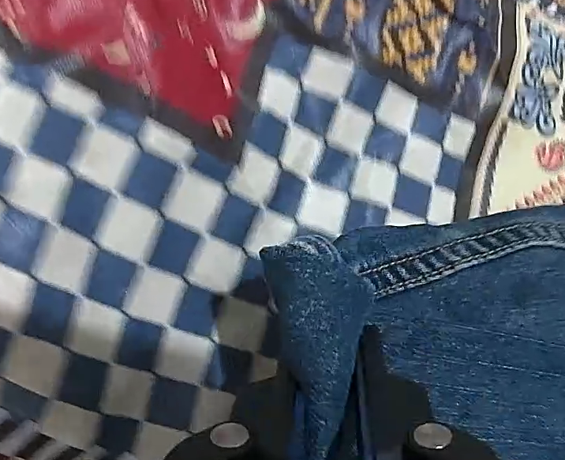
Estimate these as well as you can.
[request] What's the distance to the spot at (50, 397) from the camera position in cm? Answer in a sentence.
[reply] The spot at (50, 397) sits about 11.7 cm away.
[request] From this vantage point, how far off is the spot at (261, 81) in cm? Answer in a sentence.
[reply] Its depth is about 15.3 cm.
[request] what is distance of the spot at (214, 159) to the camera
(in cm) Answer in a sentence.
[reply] I'd estimate 14.3 cm.
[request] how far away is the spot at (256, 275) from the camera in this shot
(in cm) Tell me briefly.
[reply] About 14.8 cm.
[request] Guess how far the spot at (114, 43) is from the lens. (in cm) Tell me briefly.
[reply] About 12.8 cm from the camera.
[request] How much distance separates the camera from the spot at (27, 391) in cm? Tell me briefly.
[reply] 11.4 cm from the camera.
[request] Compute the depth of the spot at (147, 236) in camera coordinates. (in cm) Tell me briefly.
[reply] Roughly 13.3 cm.
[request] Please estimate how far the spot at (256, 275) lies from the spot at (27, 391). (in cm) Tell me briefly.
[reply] Roughly 7.7 cm.
